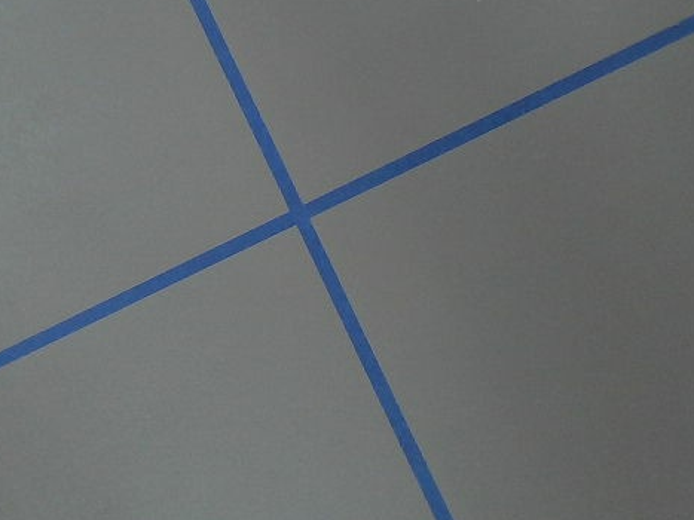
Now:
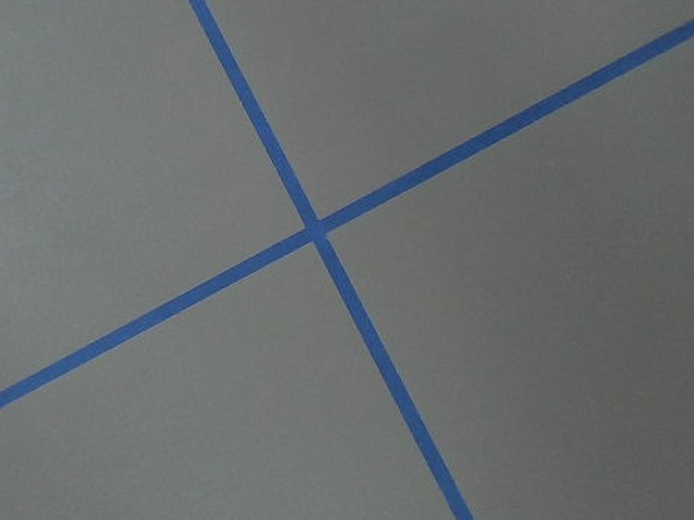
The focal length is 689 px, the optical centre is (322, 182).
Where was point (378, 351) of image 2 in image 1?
[357, 337]
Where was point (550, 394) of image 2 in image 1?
[525, 385]
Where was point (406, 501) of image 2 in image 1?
[378, 484]
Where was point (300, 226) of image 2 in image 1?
[285, 209]
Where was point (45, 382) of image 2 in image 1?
[23, 354]
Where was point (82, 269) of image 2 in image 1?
[63, 244]
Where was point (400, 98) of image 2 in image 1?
[390, 85]
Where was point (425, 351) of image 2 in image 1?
[404, 338]
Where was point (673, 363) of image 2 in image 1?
[648, 360]
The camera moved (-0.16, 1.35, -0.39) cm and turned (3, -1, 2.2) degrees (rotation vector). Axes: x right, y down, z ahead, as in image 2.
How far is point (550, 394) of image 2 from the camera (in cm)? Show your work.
Match in image 1: (525, 385)
Lens distortion: small
Without the rotation = (525, 385) rotated by (-3, 1, -2.2) degrees = (550, 418)
Disparity in y = 418 - 394 = 24 px
Pixels from centre = 418 - 182 = 236 px
Depth = (focal length × move down - pixels from centre × move ahead) / disparity = (689 × 1.35 - 236 × (-0.39)) / 24 = (930.15 - (-92.04)) / 24 = 1022.19 / 24 = 42.6 cm
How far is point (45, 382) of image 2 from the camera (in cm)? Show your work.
Match in image 1: (23, 354)
Lens distortion: small
Without the rotation = (23, 354) rotated by (-3, 1, -2.2) degrees = (40, 403)
Disparity in y = 403 - 382 = 21 px
Pixels from centre = 403 - 182 = 221 px
Depth = (focal length × move down - pixels from centre × move ahead) / disparity = (689 × 1.35 - 221 × (-0.39)) / 21 = (930.15 - (-86.19)) / 21 = 1016.34 / 21 = 48.4 cm
